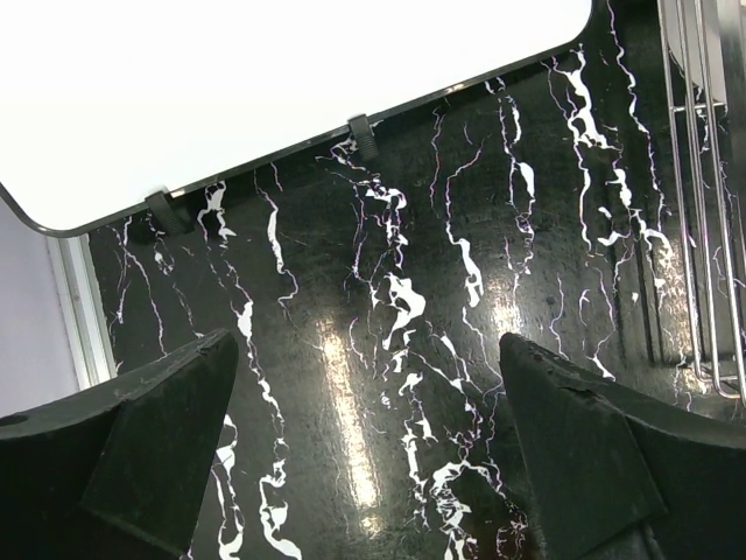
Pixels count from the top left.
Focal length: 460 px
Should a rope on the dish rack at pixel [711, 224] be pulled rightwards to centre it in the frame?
no
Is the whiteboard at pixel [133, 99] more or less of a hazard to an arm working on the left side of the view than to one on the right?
more
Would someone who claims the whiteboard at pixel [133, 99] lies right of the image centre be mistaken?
yes
